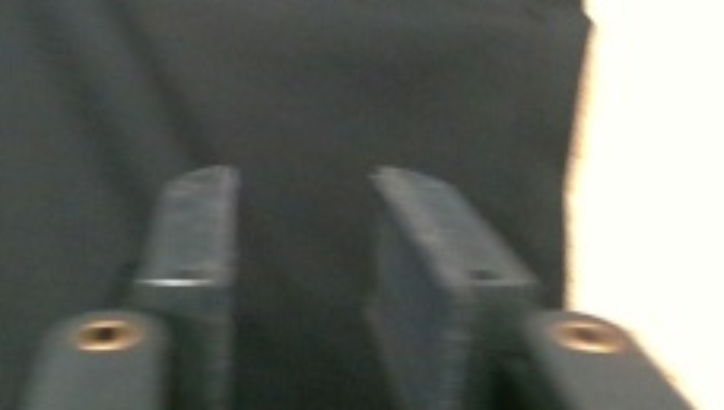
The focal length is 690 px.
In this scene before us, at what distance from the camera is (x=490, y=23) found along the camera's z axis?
166 mm

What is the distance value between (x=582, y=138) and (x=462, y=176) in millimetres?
24

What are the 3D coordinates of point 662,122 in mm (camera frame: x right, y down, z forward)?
(63, -18, 159)

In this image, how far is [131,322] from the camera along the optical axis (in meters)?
0.07

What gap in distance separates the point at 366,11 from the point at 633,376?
0.382 feet

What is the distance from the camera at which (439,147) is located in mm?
149

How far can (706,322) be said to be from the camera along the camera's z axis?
13.9cm

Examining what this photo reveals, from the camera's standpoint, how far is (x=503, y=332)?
0.250ft

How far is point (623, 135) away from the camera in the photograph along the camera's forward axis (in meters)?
0.15

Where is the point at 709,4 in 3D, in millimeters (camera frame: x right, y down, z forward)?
(80, -47, 176)

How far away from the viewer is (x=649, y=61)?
0.17 m

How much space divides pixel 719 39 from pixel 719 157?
0.107ft

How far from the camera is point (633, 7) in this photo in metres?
0.17

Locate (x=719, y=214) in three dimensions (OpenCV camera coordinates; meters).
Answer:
(0.069, 0.002, 0.150)

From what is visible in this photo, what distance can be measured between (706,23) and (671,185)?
1.85 inches

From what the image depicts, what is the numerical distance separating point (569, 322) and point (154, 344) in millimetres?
42

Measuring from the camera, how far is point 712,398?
0.13 m
